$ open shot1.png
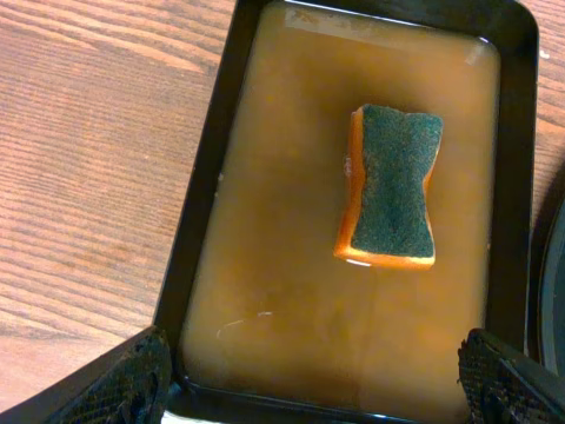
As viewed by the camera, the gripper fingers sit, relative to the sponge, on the left.
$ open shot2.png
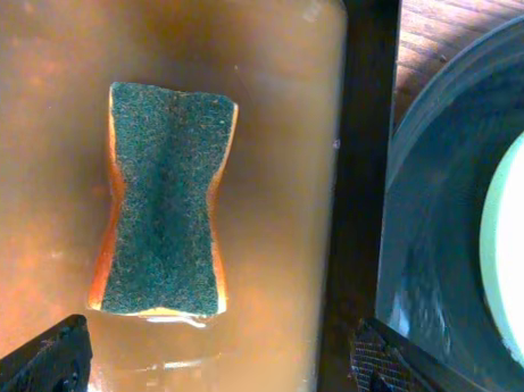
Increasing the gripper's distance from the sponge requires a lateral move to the right.
